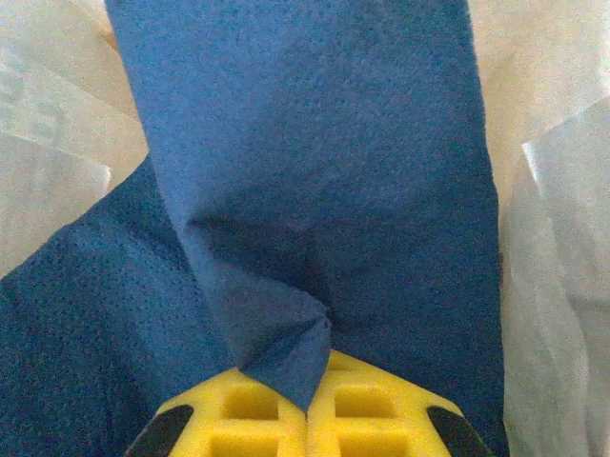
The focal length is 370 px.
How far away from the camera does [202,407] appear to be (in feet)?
0.208

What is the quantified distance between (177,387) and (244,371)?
2.8 cm

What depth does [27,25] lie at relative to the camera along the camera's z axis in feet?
0.256

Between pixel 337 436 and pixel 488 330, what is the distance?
0.057 meters

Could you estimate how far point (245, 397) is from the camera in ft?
0.235

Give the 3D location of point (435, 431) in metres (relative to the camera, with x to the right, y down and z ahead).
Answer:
(0.019, 0.032, 0.057)

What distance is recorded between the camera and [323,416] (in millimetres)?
61

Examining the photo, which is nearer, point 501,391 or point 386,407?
point 386,407

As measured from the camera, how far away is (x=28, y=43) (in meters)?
0.079

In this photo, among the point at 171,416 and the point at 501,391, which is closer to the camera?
the point at 171,416

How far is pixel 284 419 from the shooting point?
6.1 cm

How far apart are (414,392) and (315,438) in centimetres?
2.2

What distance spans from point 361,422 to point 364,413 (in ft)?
0.048

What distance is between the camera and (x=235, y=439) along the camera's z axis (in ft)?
0.193

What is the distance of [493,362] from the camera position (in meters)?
0.096

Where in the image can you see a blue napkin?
[305,143]

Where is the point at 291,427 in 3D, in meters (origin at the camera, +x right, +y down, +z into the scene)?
(-0.003, 0.032, 0.058)
